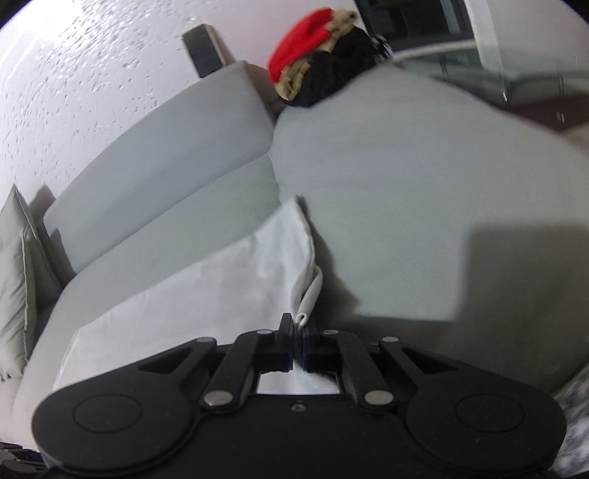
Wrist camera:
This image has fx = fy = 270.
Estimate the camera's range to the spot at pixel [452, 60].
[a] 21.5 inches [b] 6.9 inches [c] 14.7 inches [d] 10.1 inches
a
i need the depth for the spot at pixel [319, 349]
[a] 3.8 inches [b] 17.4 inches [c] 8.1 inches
a
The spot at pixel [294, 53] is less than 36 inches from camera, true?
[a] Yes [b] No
a
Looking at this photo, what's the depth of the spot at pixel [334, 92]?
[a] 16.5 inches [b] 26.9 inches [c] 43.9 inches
a
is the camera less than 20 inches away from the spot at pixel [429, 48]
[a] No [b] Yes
a
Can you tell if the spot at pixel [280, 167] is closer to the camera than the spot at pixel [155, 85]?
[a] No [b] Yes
b
